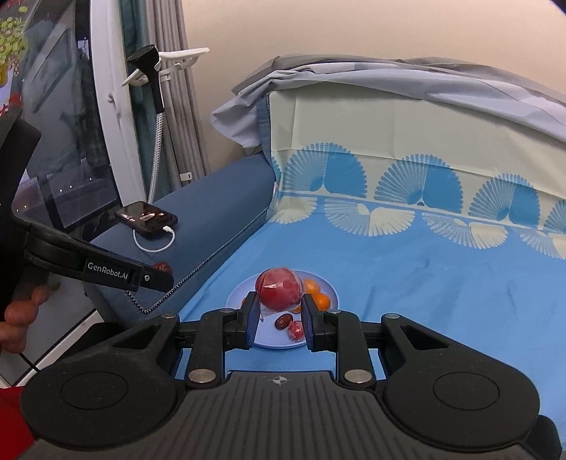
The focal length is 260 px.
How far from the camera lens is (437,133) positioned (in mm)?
613

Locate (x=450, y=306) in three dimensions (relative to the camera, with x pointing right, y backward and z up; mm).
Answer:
(310, -404, -126)

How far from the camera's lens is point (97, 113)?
91.4 cm

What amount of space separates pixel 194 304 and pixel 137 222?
19.3 centimetres

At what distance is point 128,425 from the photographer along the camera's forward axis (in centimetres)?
3.6

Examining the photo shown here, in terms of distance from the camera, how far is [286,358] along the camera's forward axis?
37.1 cm

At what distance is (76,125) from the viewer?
1311 mm

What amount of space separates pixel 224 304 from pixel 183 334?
16.43 inches

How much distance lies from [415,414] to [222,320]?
0.236ft

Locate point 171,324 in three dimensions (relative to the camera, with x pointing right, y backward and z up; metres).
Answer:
(-0.039, -0.085, -0.031)

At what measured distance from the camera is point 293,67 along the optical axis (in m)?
0.741

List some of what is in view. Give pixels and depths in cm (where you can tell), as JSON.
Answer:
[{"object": "plate", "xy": [329, 288], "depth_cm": 47.2}, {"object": "plastic-wrapped red apple", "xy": [279, 288]}]

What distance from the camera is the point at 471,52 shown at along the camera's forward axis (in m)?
0.538

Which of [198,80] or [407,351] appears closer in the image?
[407,351]

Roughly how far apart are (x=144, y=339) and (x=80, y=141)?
2098 millimetres

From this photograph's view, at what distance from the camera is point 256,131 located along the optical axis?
2.869ft

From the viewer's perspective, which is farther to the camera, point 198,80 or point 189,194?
point 198,80
